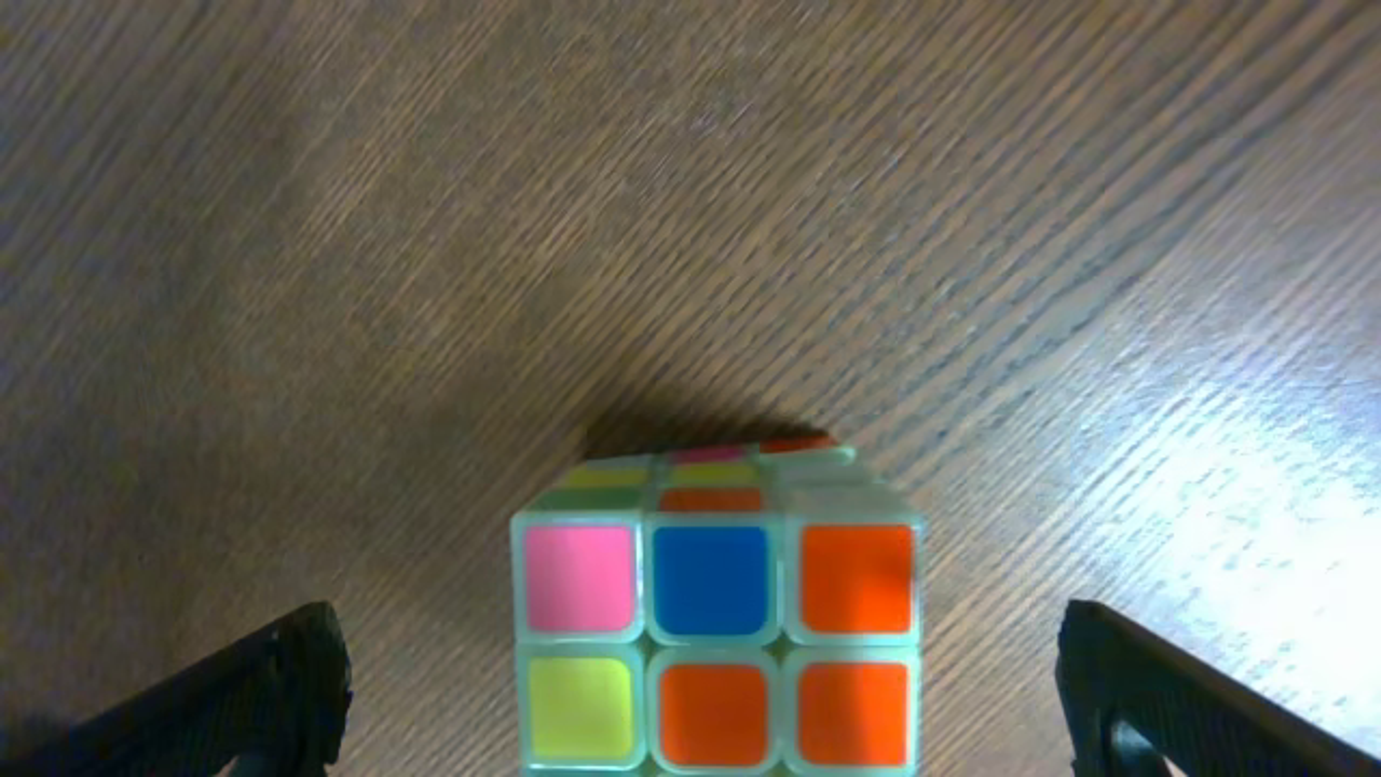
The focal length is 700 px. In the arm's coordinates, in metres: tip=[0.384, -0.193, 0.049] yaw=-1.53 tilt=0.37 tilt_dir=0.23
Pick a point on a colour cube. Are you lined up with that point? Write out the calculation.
Colour cube: pixel (717, 562)
Where the gripper would land: (682, 641)
Offset right in the picture ~ 0.004 m
Offset up in the picture ~ 0.011 m
Picture right, in the arm's axes = (cos(yaw), sin(yaw)) = (cos(-1.53), sin(-1.53)) = (0.041, -0.999)
Picture up, in the arm's axes = (-sin(yaw), cos(yaw)) = (0.999, 0.041)
Move = offset right * picture right + offset up * picture up = 0.004 * (0.041, -0.999) + 0.011 * (0.999, 0.041) = (0.011, -0.004) m
New position = tip + move = (0.384, -0.193) + (0.011, -0.004) = (0.395, -0.197) m
Distance to move = sqrt(0.011**2 + (-0.004)**2) = 0.012 m
Lined up (within 0.02 m)? 0.012 < 0.02, so yes
